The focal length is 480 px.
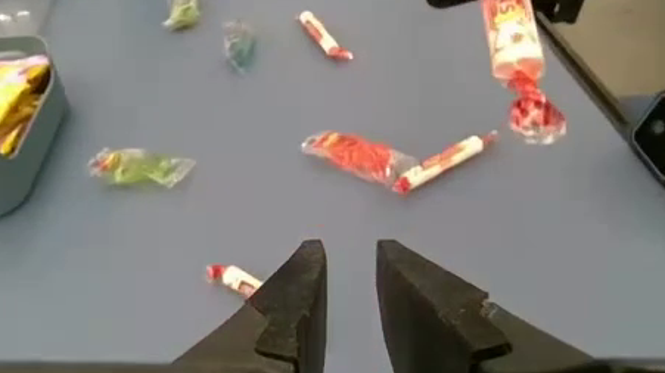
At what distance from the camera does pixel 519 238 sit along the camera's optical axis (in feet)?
0.985

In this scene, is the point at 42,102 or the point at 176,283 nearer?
the point at 176,283

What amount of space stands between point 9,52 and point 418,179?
1.143ft

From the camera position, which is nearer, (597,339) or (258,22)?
(597,339)

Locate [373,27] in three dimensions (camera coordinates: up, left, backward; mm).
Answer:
(149, -38, -451)

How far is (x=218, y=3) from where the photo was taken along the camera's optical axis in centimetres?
49.6

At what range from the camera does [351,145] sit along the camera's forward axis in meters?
0.349

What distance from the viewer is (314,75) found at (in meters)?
0.411

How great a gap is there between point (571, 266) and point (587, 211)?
4.4 centimetres

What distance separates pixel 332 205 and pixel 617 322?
6.88 inches

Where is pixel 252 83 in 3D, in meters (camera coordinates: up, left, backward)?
(0.089, 0.069, -0.410)

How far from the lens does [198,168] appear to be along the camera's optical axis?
1.150 feet

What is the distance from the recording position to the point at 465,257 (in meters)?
0.293

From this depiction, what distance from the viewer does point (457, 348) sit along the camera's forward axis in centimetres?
6.3

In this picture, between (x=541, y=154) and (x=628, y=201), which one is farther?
(x=541, y=154)

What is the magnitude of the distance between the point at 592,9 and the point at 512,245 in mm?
1972

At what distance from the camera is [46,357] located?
264mm

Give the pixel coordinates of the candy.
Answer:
[503, 6]
